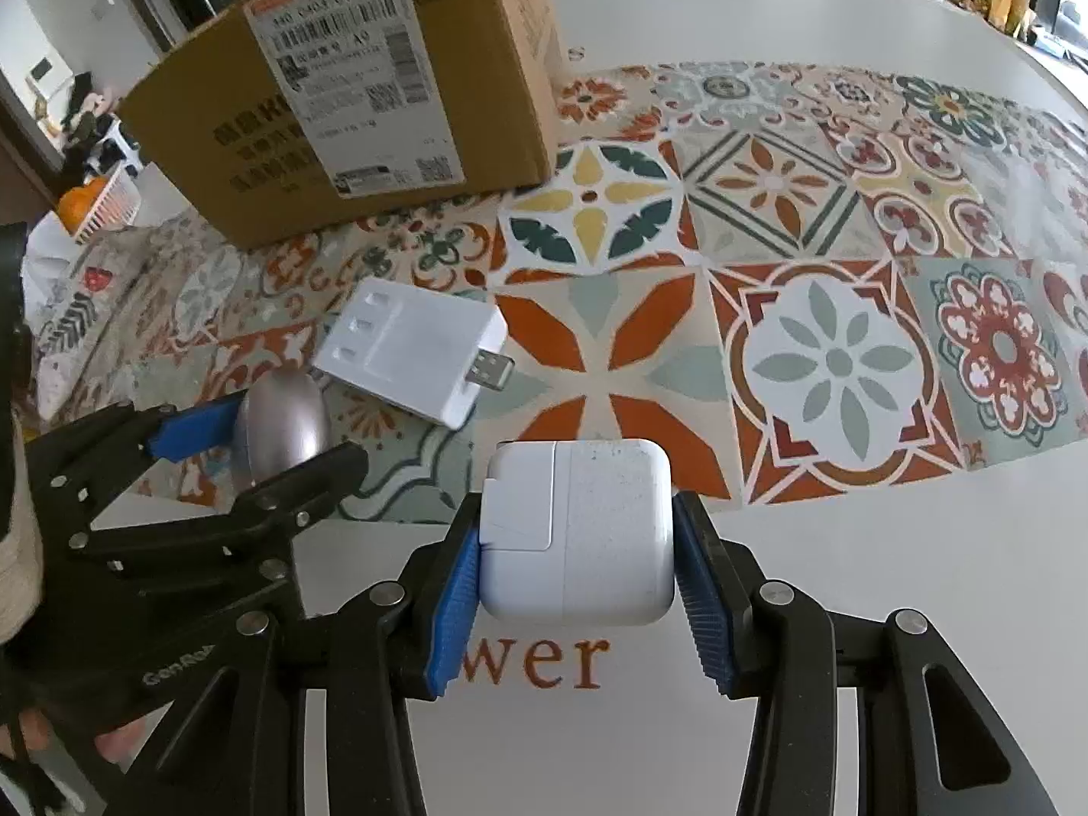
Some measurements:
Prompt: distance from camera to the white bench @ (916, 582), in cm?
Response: 11.9 cm.

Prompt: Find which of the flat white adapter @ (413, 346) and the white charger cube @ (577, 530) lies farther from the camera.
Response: The flat white adapter.

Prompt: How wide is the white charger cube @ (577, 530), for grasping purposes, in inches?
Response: 1.7 in.

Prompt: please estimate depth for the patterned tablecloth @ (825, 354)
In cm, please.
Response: 16.0 cm.

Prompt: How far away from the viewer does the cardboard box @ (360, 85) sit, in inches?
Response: 6.3 in.

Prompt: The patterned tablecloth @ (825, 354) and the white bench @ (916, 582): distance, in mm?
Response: 91 mm.

